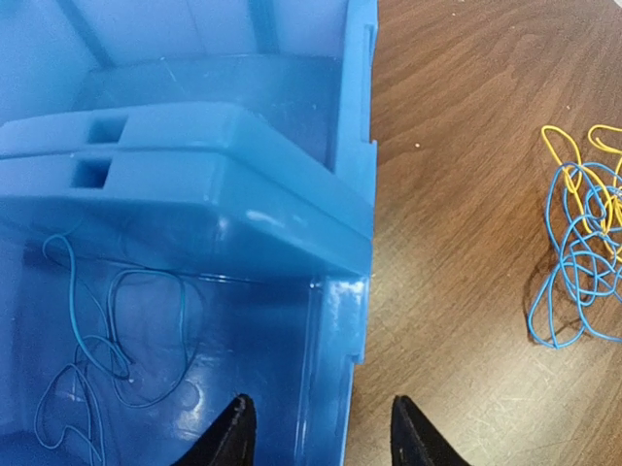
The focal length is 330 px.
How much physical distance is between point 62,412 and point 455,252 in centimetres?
25.3

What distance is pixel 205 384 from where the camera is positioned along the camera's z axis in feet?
0.488

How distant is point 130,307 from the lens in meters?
0.157

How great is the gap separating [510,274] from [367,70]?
13.3cm

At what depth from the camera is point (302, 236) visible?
77mm

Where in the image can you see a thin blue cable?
(183, 327)

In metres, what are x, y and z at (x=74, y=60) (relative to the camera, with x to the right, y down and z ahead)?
(-0.186, -0.139, 0.174)

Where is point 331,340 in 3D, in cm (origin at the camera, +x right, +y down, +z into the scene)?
(0.4, 3.2, 10.3)

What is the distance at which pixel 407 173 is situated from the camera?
0.178 m

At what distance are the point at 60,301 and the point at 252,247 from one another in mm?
163

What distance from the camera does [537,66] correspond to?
20.3 cm

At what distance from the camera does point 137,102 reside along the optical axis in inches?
7.40

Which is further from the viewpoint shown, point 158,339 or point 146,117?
point 158,339

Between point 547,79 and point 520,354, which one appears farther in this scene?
point 547,79

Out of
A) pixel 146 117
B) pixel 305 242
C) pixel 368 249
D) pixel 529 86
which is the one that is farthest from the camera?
pixel 529 86

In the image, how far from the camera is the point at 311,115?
0.602ft

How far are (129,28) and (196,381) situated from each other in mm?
228

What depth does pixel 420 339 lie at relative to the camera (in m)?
0.157
